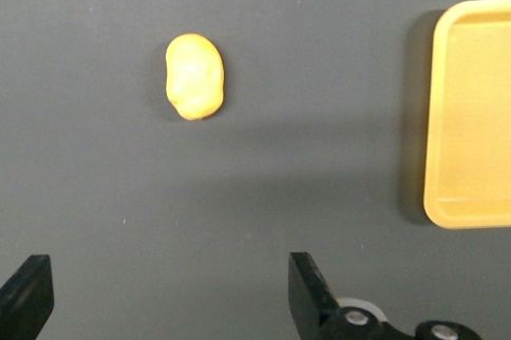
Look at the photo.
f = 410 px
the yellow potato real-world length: 9cm
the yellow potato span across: 6cm
